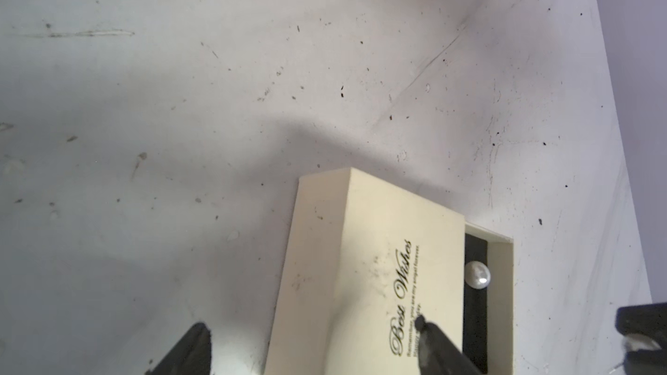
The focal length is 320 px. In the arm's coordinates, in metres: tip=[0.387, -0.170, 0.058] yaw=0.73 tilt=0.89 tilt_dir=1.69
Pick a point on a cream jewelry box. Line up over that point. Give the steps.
Cream jewelry box: pixel (374, 255)
Going straight down, the gripper lands at: (260, 315)
Error right in the picture ≈ 0.028 m
Error up in the picture ≈ 0.023 m
Picture right, in the arm's axes = (cos(yaw), sin(yaw)) = (cos(0.73), sin(0.73)) = (0.745, 0.667)
Picture up, in the arm's axes = (-sin(yaw), cos(yaw)) = (-0.667, 0.745)
Move = error right × picture right + error up × picture up = 0.028 × (0.745, 0.667) + 0.023 × (-0.667, 0.745) = (0.006, 0.036) m
Goal = tip + move = (0.387, -0.170) + (0.006, 0.036) = (0.393, -0.134) m
Length of the move = √(0.006² + 0.036²) = 0.036 m
Lined up before the move (within 0.02 m)? 0.036 ≥ 0.02, so no
